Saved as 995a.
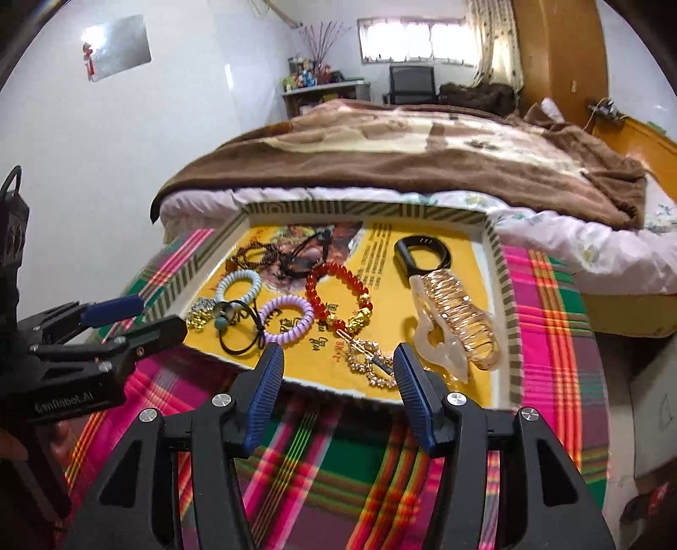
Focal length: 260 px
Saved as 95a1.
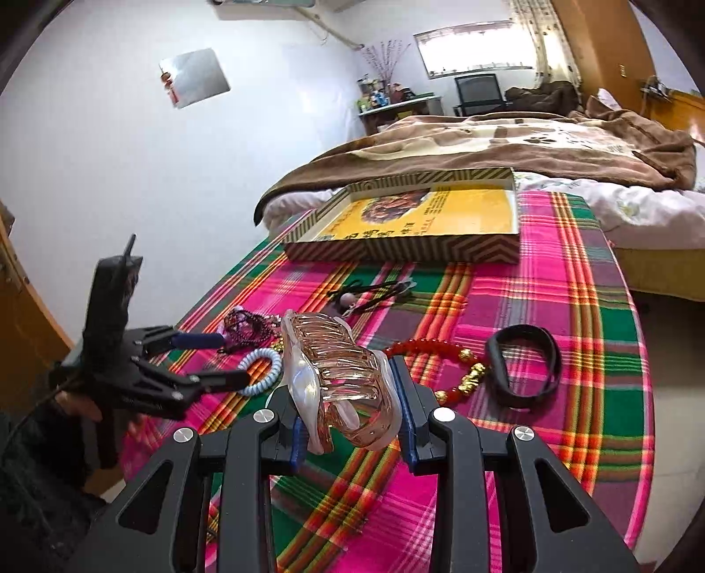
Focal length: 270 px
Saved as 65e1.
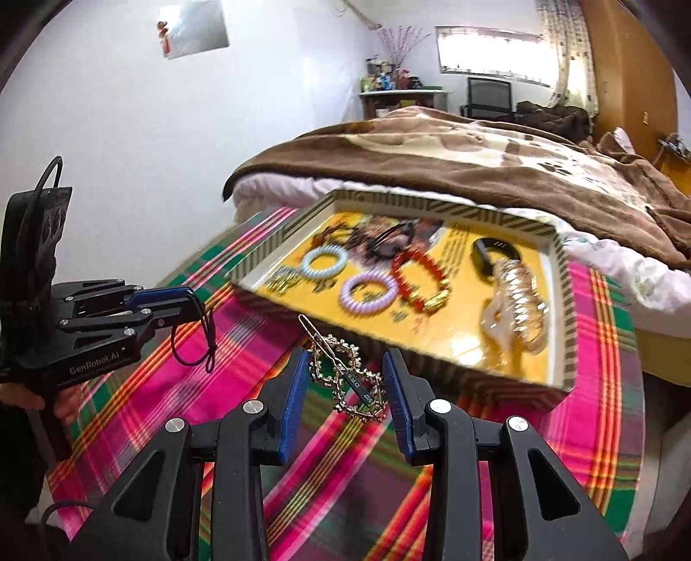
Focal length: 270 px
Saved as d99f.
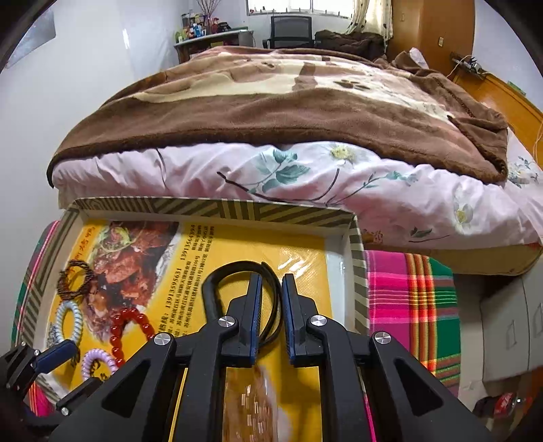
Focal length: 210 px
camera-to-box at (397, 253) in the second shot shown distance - 0.304 metres
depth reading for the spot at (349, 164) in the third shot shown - 0.680 metres
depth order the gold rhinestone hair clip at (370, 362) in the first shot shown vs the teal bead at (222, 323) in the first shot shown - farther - the teal bead
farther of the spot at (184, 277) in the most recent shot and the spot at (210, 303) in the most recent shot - the spot at (184, 277) in the most recent shot
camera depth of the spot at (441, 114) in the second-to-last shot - 1.361 metres
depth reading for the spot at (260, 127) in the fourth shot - 0.371 metres
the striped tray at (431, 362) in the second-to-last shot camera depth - 0.166 metres
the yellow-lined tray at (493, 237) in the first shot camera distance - 0.232 metres
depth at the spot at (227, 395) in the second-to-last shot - 0.197 metres
